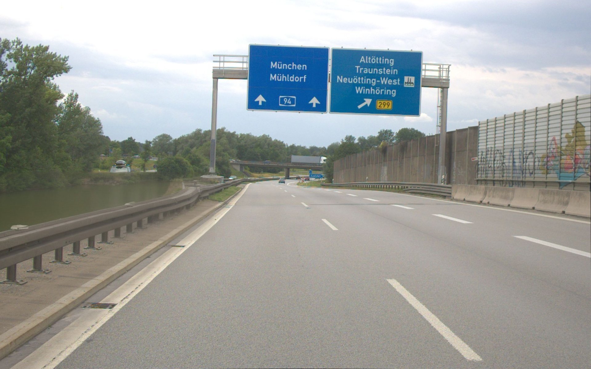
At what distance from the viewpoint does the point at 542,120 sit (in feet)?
151

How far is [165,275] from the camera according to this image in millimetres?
15123

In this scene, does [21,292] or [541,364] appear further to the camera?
[21,292]

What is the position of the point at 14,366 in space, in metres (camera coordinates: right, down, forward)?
(-2.15, 1.42, 8.11)

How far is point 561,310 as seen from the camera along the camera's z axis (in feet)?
38.6

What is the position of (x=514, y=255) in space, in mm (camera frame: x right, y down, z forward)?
(4083, 1365, 19484)

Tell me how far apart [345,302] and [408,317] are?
1.41 meters

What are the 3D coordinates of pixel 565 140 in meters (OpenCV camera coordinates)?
(10.90, -1.58, 42.29)

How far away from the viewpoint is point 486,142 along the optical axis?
62.1 meters

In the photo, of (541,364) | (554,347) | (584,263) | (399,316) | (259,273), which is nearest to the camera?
(541,364)

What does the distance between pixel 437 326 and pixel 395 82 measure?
58905 millimetres

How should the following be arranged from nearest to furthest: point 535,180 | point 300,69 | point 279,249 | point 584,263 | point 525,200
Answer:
point 584,263 < point 279,249 < point 525,200 < point 535,180 < point 300,69

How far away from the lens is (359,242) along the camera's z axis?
22.4 meters

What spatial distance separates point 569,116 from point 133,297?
32258mm

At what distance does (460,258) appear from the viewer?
18.6 meters

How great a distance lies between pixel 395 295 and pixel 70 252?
468 centimetres

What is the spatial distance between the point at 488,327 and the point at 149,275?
620 cm

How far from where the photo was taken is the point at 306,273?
50.9 ft

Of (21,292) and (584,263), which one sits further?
(584,263)

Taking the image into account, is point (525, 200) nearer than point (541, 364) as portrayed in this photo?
No

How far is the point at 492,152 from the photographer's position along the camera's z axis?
56.3 m

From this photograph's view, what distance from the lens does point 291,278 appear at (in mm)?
14887

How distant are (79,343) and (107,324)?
1125 mm
